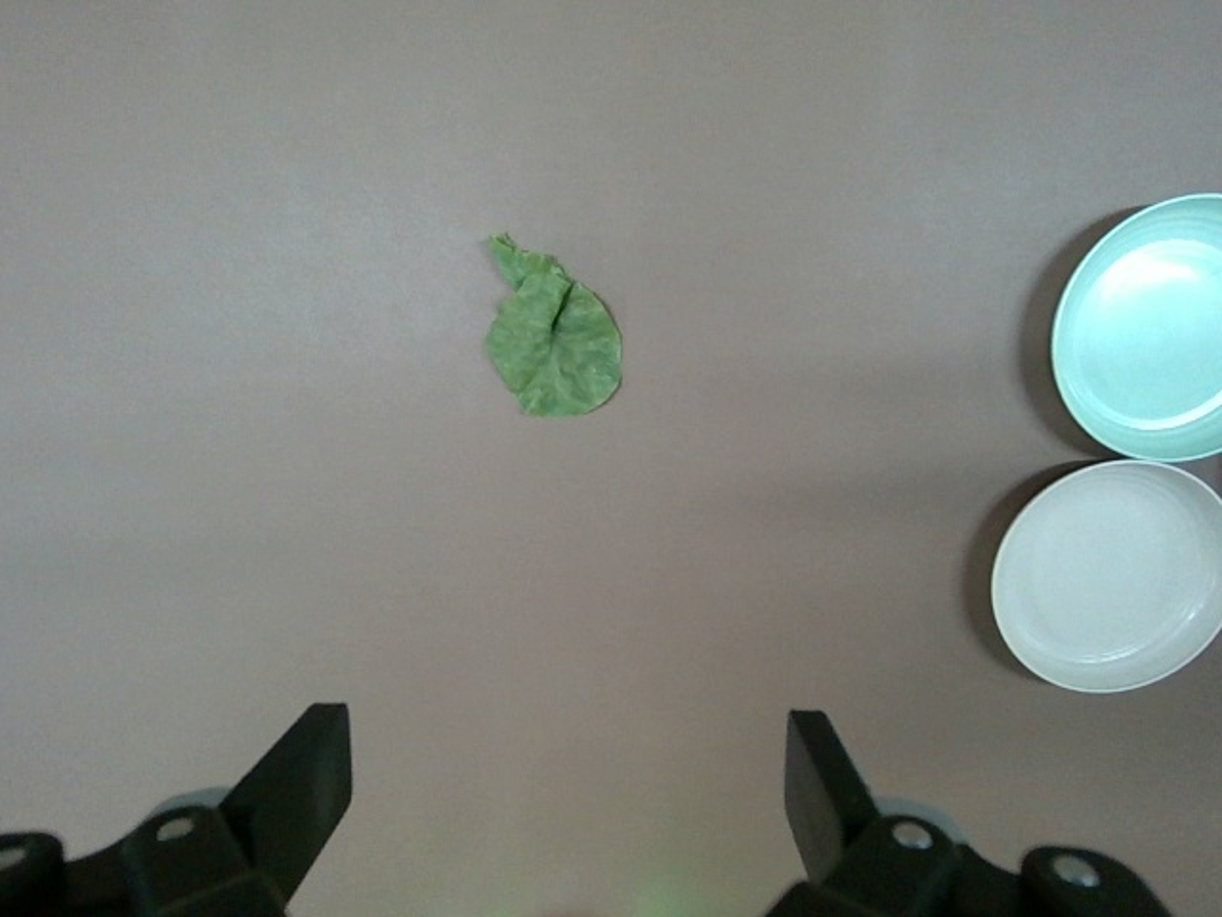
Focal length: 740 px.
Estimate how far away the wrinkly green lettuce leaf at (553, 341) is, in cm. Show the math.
Physical size ≈ 12.0 cm
Edges: (551, 416), (557, 261)
Apparent size = √((557 − 551)² + (416 − 261)²) = 155 px
Distance = focal length × physical size / apparent size = 740 × 12.0 / 155 = 57.3 cm
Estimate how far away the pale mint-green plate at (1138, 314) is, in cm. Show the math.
Physical size ≈ 18.2 cm
Edges: (1137, 214), (1137, 457)
Apparent size = 457 − 214 = 243 px
Distance = focal length × physical size / apparent size = 740 × 18.2 / 243 = 55.4 cm
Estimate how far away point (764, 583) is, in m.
0.62
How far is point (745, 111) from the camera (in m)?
0.55
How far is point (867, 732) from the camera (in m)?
0.65
